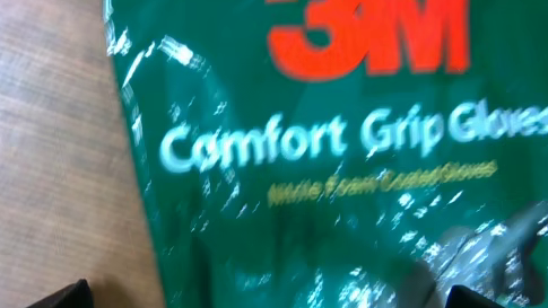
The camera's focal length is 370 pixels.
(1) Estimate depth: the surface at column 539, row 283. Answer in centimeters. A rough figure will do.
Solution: 11 centimeters.
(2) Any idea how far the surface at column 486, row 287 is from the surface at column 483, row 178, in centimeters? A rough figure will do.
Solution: 3 centimeters.
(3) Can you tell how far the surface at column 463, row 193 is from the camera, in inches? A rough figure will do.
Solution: 4 inches.
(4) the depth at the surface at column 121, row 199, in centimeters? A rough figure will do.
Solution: 10 centimeters.
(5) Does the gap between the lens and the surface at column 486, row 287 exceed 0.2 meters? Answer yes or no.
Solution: No.
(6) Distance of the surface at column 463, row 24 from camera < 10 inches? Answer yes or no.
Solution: Yes.
